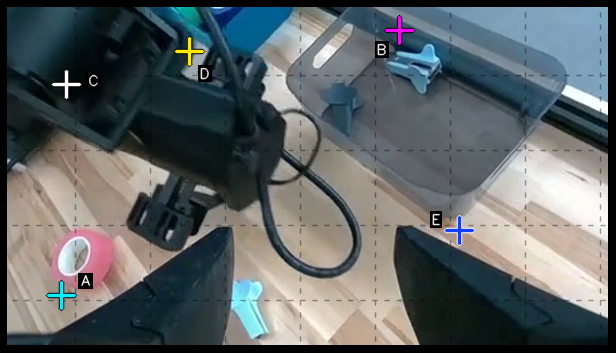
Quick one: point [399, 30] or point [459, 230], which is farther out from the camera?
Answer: point [399, 30]
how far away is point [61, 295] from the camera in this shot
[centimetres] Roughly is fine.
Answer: 45
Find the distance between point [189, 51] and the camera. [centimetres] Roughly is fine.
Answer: 24
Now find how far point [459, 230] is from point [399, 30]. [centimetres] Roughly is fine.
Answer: 21
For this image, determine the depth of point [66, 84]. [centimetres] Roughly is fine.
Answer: 20
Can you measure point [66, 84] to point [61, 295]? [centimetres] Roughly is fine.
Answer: 35
